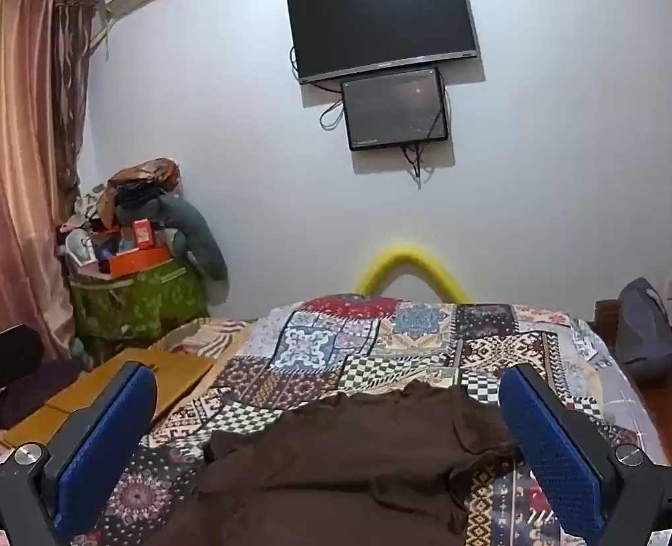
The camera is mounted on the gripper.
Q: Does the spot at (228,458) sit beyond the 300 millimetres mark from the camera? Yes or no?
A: Yes
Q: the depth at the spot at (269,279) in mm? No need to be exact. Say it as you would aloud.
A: One thousand nine hundred sixteen millimetres
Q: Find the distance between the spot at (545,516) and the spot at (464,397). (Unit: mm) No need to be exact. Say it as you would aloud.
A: Two hundred seventeen millimetres
